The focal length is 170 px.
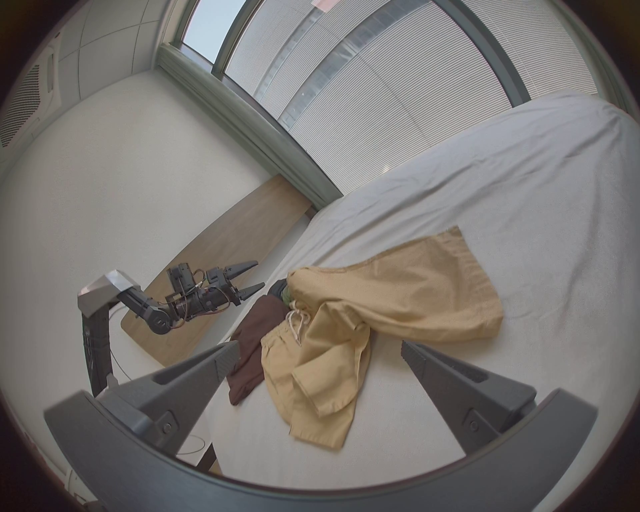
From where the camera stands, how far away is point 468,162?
1.271 feet

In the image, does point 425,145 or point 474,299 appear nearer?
point 474,299

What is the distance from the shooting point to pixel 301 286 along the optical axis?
0.40m

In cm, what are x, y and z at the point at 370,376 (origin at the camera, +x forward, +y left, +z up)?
(21.7, -7.4, -17.4)

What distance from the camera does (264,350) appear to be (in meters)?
0.41

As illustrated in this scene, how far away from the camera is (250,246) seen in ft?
3.45

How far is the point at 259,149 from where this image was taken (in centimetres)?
119.9

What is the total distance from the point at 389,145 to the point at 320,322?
3.727ft

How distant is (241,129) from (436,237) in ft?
4.93

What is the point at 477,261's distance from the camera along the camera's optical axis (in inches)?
8.28

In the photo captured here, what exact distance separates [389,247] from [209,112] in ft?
5.95

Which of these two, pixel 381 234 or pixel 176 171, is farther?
pixel 176 171

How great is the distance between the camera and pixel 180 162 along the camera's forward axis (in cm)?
92.5

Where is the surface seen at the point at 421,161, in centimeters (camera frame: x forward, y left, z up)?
(68.2, -47.8, 45.0)

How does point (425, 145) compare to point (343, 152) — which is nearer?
point (425, 145)

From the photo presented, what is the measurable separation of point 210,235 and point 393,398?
110.5cm

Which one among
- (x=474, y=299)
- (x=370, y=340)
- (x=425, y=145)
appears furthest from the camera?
(x=425, y=145)

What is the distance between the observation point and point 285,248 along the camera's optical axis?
124.0 centimetres

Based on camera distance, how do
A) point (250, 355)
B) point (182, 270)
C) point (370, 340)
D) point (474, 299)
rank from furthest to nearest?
point (250, 355) → point (182, 270) → point (370, 340) → point (474, 299)

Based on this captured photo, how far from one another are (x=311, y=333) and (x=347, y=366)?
0.08 m

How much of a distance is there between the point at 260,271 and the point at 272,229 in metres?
0.30

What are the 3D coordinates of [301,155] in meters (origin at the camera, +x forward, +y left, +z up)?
(1.167, 0.134, 0.749)

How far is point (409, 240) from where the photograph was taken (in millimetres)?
371
